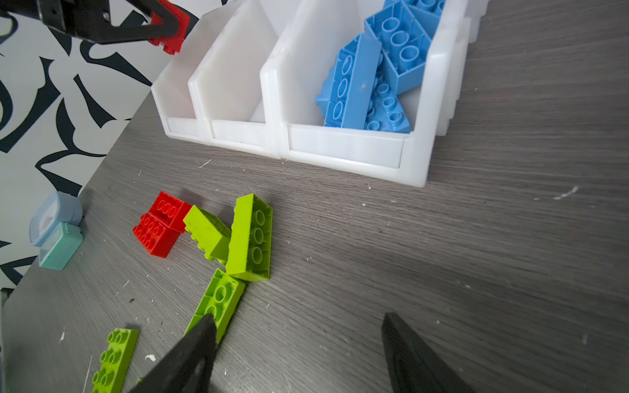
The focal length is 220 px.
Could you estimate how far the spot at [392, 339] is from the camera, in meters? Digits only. 0.083
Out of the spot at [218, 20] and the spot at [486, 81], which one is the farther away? spot at [218, 20]
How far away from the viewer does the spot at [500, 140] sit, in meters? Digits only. 0.148
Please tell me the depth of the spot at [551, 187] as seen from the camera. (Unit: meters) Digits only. 0.125
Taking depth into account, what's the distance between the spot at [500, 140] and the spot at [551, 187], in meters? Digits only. 0.039
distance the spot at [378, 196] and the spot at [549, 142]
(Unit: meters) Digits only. 0.103
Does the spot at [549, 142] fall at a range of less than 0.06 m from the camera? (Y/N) N.
